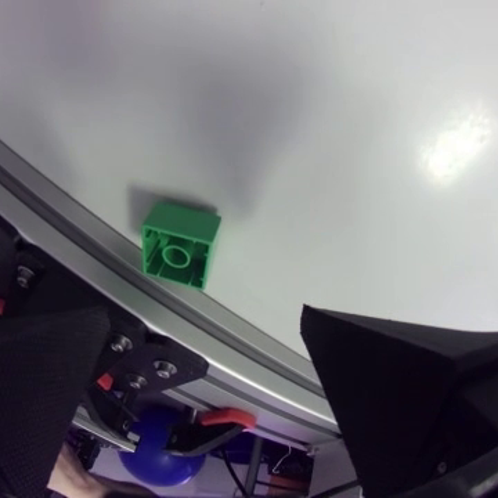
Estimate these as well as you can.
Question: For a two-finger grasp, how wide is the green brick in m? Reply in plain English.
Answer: Around 0.033 m, I'd say.

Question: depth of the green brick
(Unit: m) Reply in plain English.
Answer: Around 0.139 m.

